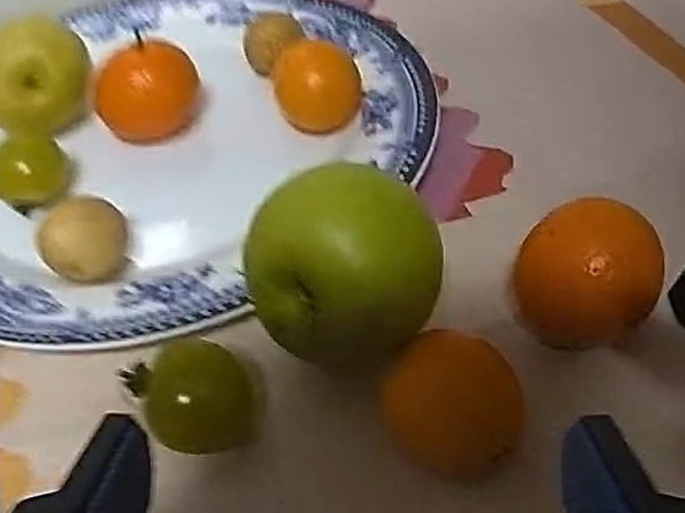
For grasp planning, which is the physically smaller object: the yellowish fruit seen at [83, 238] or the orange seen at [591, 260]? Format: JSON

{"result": "yellowish fruit"}

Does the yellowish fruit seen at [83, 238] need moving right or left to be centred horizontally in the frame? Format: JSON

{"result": "right"}

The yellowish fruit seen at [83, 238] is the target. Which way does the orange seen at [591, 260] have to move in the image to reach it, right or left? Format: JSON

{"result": "left"}

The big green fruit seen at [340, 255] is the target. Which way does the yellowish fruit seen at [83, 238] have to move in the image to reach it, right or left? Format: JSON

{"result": "right"}

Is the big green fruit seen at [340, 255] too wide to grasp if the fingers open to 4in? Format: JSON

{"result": false}

